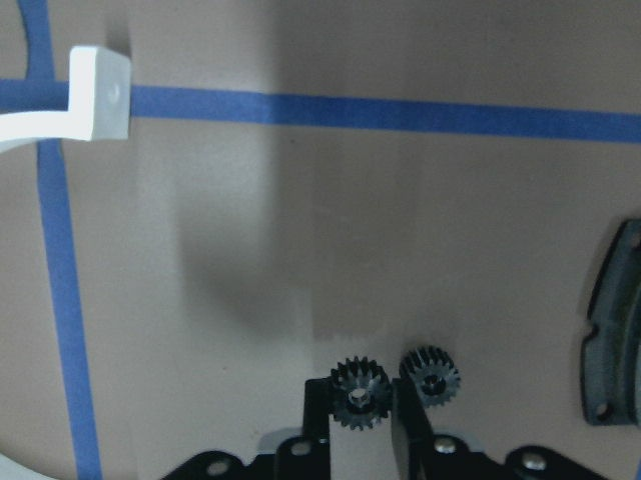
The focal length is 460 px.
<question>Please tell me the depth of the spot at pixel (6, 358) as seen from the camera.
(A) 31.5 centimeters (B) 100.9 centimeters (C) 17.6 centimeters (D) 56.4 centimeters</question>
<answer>(C)</answer>
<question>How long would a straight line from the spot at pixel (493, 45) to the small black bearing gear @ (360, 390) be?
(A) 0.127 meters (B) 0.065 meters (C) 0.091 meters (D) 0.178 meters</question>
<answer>(A)</answer>
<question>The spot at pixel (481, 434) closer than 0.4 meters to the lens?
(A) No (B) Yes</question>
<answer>(B)</answer>
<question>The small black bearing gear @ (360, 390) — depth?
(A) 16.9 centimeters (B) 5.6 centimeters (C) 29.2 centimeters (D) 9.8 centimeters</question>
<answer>(A)</answer>
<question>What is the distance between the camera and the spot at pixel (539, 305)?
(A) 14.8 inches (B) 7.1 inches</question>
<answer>(B)</answer>
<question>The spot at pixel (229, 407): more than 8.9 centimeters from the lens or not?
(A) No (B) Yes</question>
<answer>(B)</answer>
